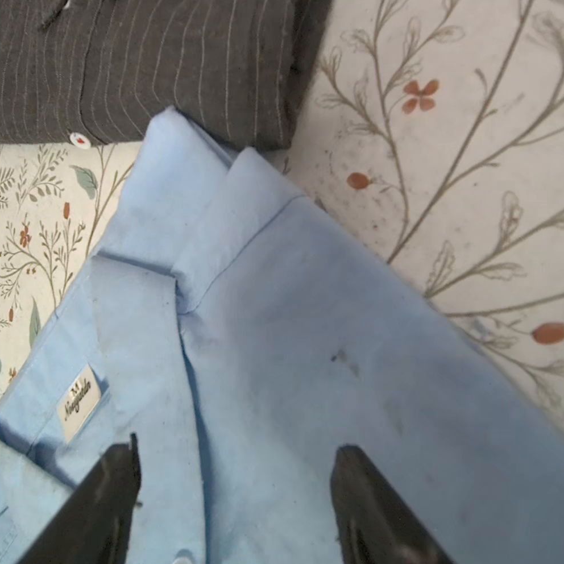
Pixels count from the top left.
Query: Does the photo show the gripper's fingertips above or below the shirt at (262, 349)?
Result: Below
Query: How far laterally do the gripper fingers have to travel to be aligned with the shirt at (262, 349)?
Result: Right 1.0 cm
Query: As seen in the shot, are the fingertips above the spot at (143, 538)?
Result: Yes
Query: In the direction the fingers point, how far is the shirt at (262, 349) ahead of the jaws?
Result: Around 4.8 cm
